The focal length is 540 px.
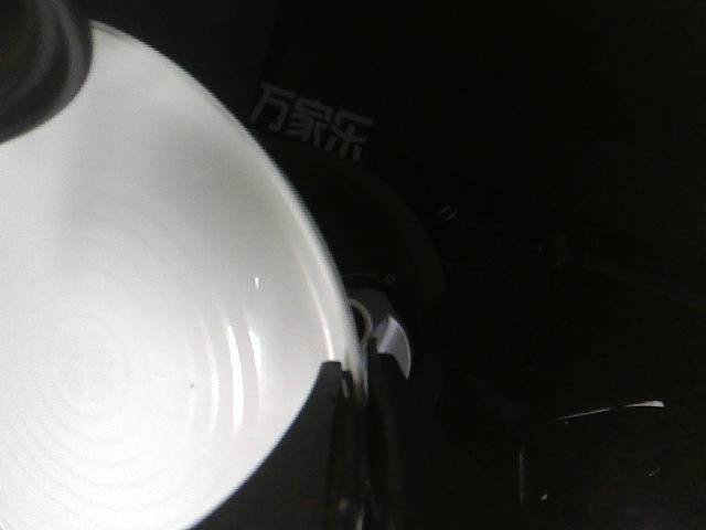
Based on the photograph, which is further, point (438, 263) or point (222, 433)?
point (438, 263)

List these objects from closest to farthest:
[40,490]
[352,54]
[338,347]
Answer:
[338,347], [40,490], [352,54]

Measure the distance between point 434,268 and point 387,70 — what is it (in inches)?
2.76

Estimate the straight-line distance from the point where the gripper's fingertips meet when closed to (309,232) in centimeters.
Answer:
3.8

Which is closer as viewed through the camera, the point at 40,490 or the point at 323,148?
the point at 40,490

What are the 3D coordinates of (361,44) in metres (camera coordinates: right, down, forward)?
(0.004, -0.072, 0.191)

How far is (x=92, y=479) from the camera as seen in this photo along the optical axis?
5.69 inches

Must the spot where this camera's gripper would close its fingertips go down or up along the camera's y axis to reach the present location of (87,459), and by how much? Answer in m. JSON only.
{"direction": "down", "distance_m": 0.023}

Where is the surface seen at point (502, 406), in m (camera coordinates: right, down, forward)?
(0.050, 0.050, 0.177)

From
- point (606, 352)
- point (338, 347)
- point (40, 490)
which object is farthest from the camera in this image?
point (606, 352)

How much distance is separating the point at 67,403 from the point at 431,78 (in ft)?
0.48

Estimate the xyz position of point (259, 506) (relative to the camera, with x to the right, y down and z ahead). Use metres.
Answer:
(-0.011, 0.031, 0.066)

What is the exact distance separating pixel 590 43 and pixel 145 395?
165mm

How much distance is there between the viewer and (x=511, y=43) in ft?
0.58

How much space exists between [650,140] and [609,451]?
0.314 feet

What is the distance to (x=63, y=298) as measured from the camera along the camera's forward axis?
0.454ft

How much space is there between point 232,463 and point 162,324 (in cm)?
3.8

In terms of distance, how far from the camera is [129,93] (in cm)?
12.0

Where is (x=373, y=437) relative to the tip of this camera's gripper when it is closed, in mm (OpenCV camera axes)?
(1, -1, -26)

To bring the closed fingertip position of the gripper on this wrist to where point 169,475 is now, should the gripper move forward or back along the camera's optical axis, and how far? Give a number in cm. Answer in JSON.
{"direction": "forward", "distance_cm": 2.1}

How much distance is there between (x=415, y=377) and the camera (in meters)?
0.18

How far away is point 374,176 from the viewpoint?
7.35 inches

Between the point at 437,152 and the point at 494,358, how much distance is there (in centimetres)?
7.1

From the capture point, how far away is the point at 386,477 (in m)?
0.07

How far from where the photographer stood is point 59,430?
14.4 centimetres

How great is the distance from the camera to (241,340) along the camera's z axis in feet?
0.43
